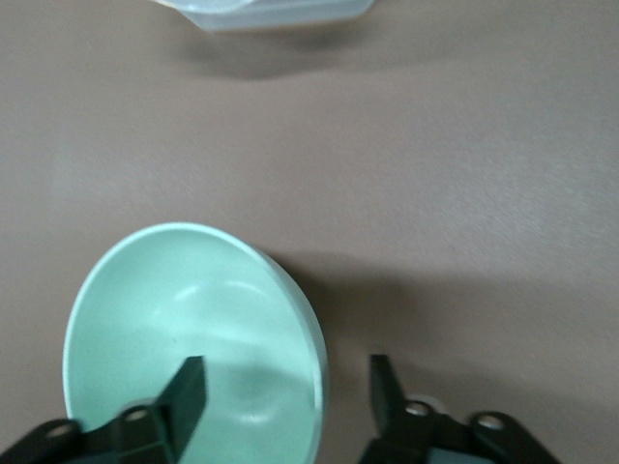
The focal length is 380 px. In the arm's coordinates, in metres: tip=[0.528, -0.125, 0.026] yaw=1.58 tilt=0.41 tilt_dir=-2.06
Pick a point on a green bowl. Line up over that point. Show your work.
Green bowl: pixel (181, 290)
Where the gripper would land: (305, 357)
Offset right in the picture ≈ -0.073 m
Offset up in the picture ≈ 0.033 m
Picture right, in the arm's axes = (cos(yaw), sin(yaw)) = (cos(1.58), sin(1.58)) = (-0.009, 1.000)
Picture up, in the arm's axes = (-sin(yaw), cos(yaw)) = (-1.000, -0.009)
Move = offset right × picture right + offset up × picture up = -0.073 × (-0.009, 1.000) + 0.033 × (-1.000, -0.009) = (-0.032, -0.073) m
Goal = tip + move = (0.528, -0.125) + (-0.032, -0.073) = (0.496, -0.198) m
Distance to move = √((-0.032)² + (-0.073)²) = 0.080 m
Lined up already (within 0.02 m)? 0.080 ≥ 0.02, so no
